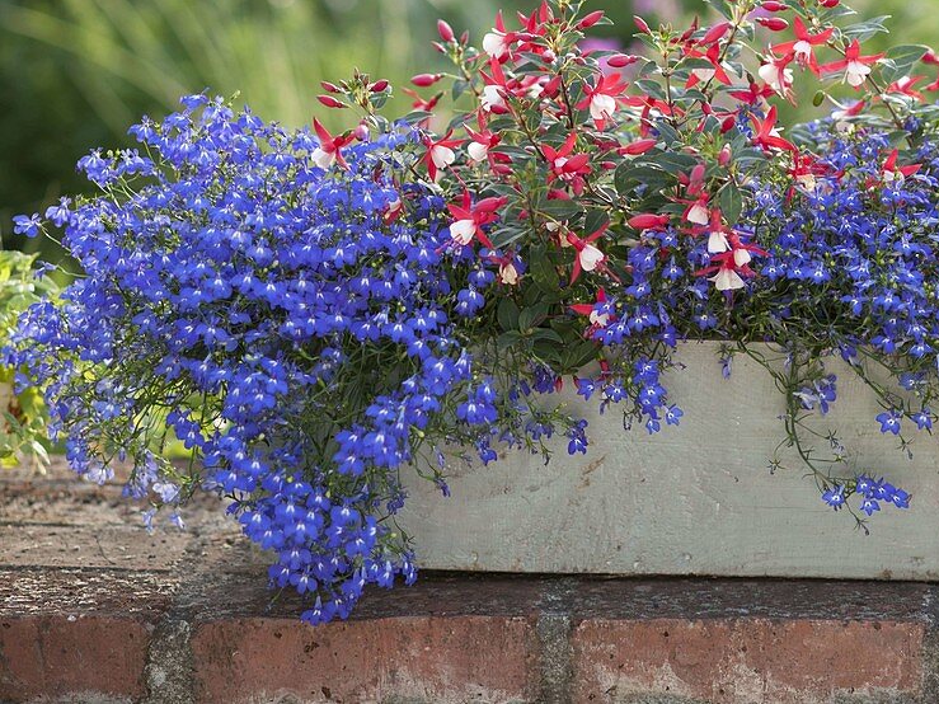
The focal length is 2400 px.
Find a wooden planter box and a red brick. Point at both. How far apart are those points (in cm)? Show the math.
Wooden planter box: pixel (790, 522), depth ~ 173.0 cm
Red brick: pixel (366, 660), depth ~ 168.1 cm
Offset in the image plane ~ 31.2 cm
Depth offset = 173.0 - 168.1 = 4.9 cm
Distance = sqrt(offset in the image plane**2 + depth offset**2) = sqrt(31.2**2 + 4.9**2) = 31.6 cm
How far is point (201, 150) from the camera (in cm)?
170.4
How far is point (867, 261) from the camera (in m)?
1.658
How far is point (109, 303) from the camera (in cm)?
168.5
